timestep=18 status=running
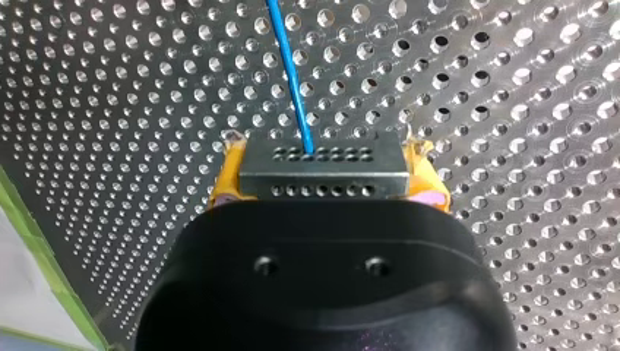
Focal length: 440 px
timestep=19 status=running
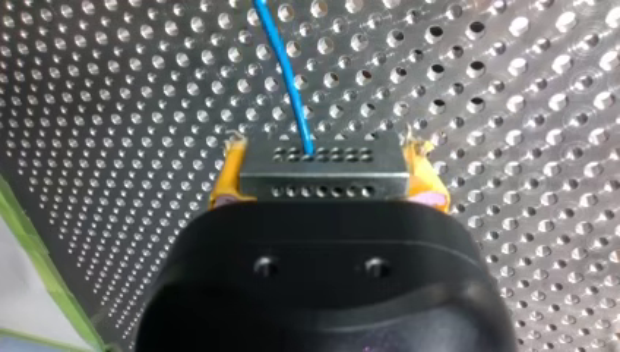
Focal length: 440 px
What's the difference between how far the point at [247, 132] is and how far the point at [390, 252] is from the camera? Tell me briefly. My estimate is 229 mm.
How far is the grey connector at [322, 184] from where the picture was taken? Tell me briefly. 111 mm, roughly.
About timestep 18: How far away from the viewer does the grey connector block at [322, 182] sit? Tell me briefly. Its depth is about 111 mm.
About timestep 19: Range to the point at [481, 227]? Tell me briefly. It's about 284 mm away.
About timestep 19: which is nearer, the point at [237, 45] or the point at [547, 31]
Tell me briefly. Looks like the point at [547, 31].
